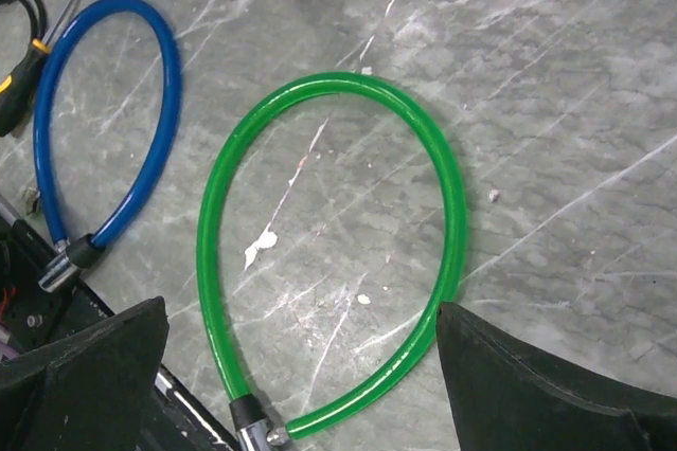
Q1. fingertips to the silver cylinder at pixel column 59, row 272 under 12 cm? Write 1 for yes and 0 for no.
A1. 0

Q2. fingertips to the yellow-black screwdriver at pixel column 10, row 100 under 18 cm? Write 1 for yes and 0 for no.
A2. 0

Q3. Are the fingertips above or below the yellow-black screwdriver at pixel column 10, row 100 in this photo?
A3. below

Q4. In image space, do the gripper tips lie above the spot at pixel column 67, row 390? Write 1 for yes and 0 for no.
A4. 1

